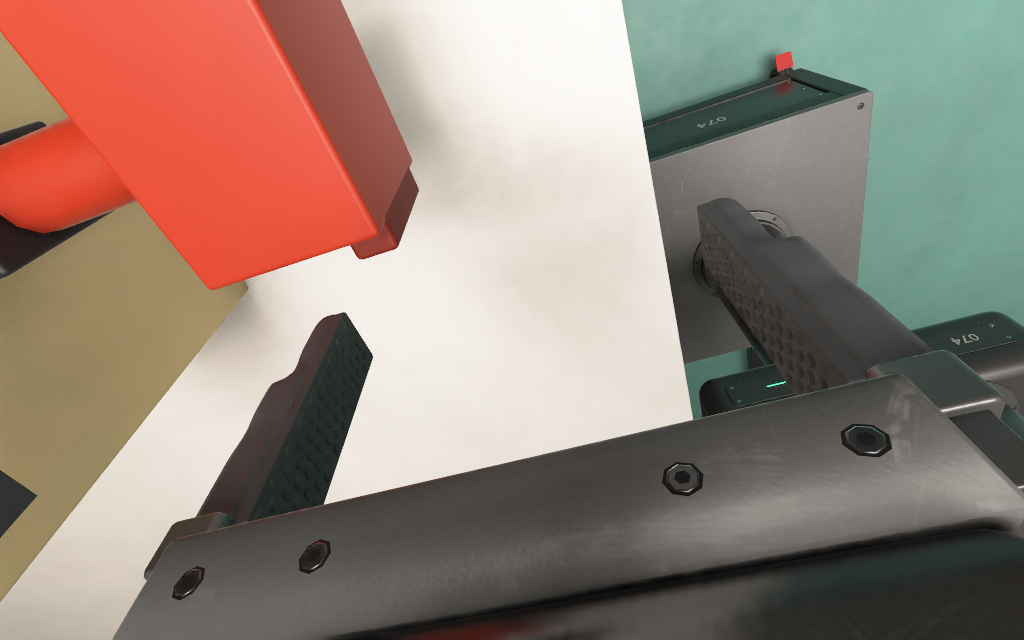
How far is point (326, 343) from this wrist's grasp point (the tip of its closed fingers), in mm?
60

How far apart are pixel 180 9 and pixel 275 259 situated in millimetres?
69

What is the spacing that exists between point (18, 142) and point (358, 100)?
116 mm

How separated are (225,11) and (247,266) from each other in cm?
7.2

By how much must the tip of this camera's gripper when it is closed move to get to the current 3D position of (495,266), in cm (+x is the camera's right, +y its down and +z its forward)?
(-1.5, -3.1, 22.2)

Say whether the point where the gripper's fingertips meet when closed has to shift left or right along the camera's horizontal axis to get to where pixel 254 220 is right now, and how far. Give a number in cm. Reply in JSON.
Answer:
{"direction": "left", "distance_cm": 8.1}

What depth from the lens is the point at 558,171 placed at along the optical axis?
1.099 feet

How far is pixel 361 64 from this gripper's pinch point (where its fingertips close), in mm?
108

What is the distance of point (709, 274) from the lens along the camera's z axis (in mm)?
970

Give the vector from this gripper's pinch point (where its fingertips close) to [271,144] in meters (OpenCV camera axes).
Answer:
(-0.070, -0.039, -0.015)

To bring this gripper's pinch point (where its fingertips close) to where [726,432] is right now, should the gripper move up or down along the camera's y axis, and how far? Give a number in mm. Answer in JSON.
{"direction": "down", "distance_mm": 24}

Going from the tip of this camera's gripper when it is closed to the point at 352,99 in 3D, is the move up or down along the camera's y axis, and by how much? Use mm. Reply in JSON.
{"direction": "up", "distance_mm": 64}

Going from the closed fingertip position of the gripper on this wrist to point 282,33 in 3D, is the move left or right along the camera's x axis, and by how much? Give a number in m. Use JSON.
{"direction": "left", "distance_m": 0.062}

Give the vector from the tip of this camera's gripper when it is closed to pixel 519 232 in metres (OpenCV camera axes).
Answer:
(0.003, -0.054, 0.206)

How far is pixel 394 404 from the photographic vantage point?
1.499ft

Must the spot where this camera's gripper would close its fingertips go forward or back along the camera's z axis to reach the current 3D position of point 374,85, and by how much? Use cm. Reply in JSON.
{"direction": "forward", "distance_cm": 3.8}

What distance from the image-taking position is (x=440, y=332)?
411 mm

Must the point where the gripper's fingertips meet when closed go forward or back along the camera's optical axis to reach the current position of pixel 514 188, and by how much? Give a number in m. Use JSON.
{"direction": "forward", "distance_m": 0.187}

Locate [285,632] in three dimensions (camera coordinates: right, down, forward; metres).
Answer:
(-0.028, 0.038, 0.061)

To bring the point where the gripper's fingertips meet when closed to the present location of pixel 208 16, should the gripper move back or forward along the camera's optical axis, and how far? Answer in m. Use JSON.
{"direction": "back", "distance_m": 0.033}
